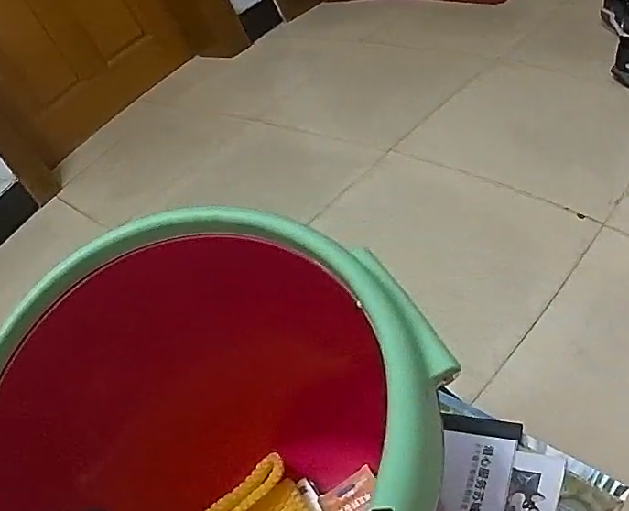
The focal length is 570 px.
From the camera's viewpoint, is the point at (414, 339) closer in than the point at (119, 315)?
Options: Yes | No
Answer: Yes
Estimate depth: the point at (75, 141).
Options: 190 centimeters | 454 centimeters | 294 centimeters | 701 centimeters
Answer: 190 centimeters
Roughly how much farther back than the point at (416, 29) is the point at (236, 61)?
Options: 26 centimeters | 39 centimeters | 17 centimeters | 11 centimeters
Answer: 26 centimeters
